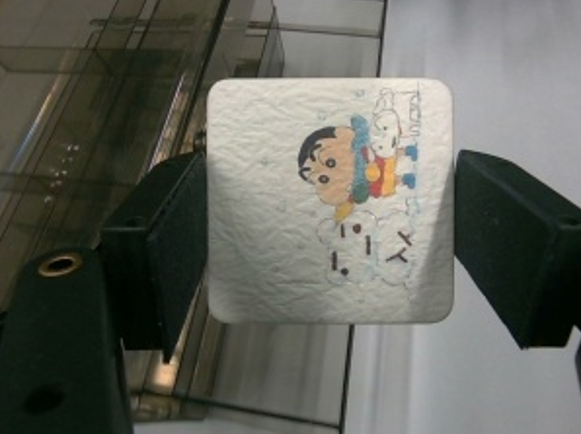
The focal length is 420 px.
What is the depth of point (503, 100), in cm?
27.3
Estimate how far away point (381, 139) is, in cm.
9.6
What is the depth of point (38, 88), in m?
0.219
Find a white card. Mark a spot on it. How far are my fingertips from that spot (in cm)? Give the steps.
Where the fingertips would meet: at (338, 208), depth ≈ 11.2 cm
White card: at (330, 158), depth ≈ 9.7 cm
Ahead = object depth - fingertip depth = 9.7 - 11.2 = -1.5 cm
Right of the fingertips ≈ -0.3 cm
Down from the fingertips ≈ -1.2 cm
Straight-line distance = √(ahead² + right² + down²) = √((-1.5)² + (-0.3)² + (-1.2)²) = 1.9 cm
